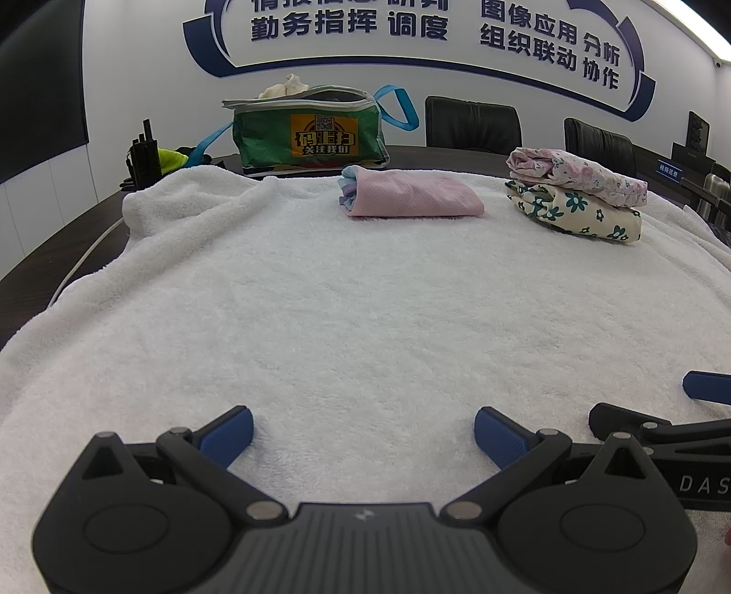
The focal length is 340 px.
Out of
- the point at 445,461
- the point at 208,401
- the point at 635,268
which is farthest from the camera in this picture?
the point at 635,268

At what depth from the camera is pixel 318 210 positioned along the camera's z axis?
37.6 cm

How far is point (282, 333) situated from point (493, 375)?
0.126 metres

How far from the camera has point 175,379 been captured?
0.558 ft

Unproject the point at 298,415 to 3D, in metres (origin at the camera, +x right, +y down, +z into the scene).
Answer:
(-0.032, 0.040, 0.156)

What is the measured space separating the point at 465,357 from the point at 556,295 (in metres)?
0.119

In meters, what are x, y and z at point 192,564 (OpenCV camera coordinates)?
(-0.028, 0.038, 0.041)

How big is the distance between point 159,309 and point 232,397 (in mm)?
118

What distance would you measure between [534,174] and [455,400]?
0.319 meters

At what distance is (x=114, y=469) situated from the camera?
68 millimetres

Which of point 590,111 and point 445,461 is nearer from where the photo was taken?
point 445,461

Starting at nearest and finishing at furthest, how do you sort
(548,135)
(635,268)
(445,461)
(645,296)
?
1. (445,461)
2. (645,296)
3. (635,268)
4. (548,135)

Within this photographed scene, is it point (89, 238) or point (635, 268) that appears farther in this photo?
point (89, 238)

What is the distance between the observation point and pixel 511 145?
1363mm

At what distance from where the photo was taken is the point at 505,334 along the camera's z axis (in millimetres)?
204

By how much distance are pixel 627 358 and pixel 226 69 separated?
9.051ft

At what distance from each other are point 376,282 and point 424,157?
58.4cm

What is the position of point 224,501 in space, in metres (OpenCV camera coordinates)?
(-0.030, 0.036, 0.062)

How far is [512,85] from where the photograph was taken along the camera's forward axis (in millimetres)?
1930

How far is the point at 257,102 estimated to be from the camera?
1.575 feet

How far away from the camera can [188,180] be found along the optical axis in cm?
34.9

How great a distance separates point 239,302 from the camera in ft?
0.755

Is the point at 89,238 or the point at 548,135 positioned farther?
the point at 548,135
